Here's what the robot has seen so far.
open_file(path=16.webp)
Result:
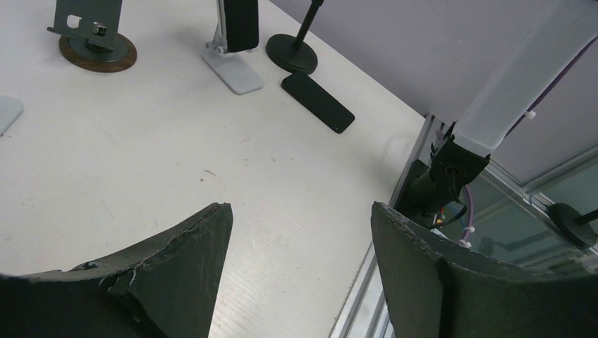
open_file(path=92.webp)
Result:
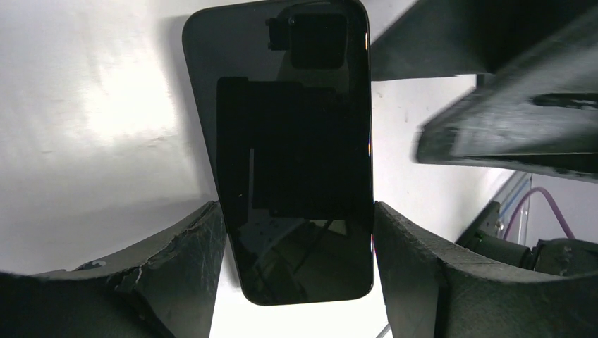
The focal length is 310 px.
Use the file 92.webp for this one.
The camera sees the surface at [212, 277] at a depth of 123mm.
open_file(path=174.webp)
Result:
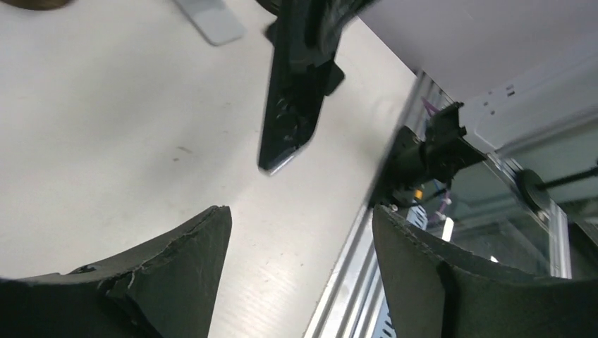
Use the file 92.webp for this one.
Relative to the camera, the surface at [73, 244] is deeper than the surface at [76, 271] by 47mm.
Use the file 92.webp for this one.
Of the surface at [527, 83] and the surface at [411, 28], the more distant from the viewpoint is the surface at [411, 28].
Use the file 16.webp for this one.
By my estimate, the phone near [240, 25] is 472mm from the camera.
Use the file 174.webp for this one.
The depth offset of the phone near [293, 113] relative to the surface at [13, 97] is -78mm.
